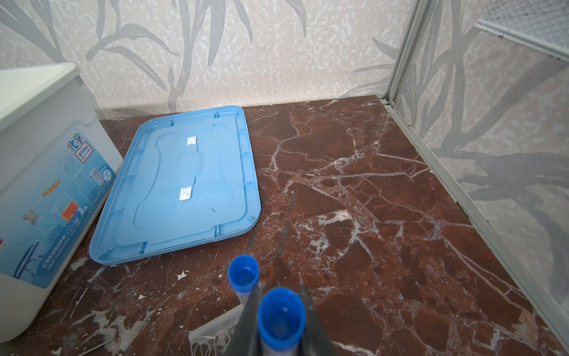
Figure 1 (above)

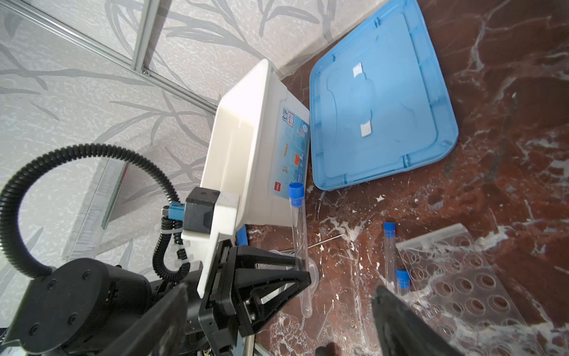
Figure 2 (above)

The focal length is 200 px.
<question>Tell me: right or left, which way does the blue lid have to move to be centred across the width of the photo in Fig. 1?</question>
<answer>right</answer>
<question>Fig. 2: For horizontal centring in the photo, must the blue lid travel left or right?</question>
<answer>left</answer>
